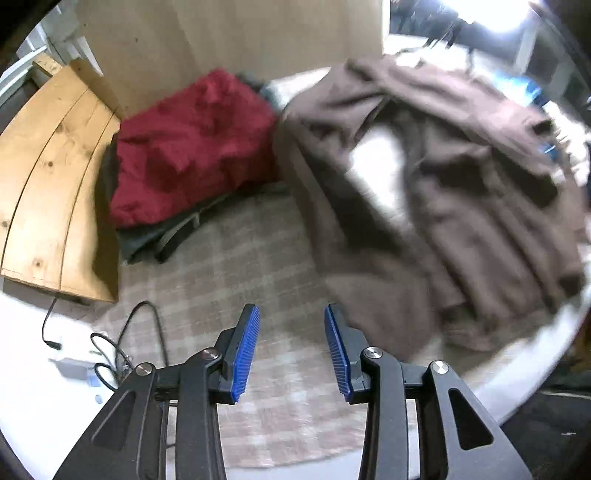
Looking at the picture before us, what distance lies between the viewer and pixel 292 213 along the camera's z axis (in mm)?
262

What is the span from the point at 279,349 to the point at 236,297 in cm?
7.2

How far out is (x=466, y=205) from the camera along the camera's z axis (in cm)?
19.3

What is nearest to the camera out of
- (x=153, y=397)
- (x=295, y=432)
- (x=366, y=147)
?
(x=153, y=397)

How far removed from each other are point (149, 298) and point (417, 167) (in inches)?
14.30

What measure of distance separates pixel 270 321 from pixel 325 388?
0.091 m

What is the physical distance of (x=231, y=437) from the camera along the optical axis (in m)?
0.182

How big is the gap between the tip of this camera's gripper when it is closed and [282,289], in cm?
10.5

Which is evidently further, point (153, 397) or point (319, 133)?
point (319, 133)

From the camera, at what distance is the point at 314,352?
210 millimetres

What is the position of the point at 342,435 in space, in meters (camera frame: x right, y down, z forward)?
(0.051, 0.193, 0.171)

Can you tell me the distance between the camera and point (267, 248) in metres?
0.253

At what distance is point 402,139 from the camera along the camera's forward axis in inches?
9.72

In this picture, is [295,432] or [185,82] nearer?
[295,432]

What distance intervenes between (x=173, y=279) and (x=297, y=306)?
0.505ft

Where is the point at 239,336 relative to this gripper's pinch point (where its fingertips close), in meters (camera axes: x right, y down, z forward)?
(-0.022, 0.002, -0.042)

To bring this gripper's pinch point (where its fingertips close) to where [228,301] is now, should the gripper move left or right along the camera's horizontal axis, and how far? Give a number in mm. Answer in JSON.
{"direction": "left", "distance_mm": 69}

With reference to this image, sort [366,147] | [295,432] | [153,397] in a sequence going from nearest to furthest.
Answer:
[153,397], [295,432], [366,147]

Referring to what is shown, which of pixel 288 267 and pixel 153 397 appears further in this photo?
pixel 288 267

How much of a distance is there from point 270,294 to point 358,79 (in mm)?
302

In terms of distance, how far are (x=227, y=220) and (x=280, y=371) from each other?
0.184 meters

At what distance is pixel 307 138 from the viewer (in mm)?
199

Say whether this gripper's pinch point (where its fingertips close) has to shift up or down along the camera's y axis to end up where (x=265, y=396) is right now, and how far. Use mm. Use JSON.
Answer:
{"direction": "down", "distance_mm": 113}

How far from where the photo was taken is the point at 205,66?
29.3 centimetres

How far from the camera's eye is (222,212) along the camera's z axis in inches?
10.87

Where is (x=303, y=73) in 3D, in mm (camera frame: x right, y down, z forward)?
(21, -342, 348)

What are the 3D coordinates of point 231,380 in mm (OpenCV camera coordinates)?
(-21, 45, 67)
